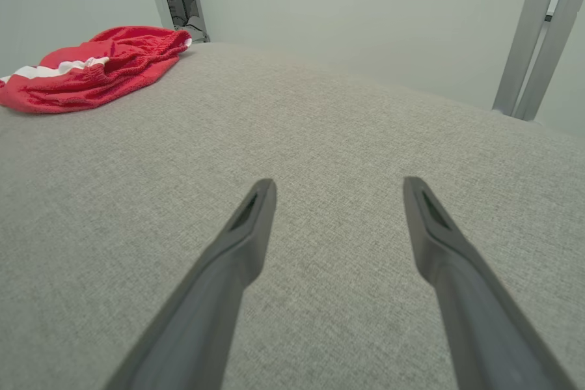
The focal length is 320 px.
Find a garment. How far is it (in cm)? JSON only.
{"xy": [88, 73], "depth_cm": 34.1}
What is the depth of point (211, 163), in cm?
25.4
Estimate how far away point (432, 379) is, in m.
0.132
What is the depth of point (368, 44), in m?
0.744
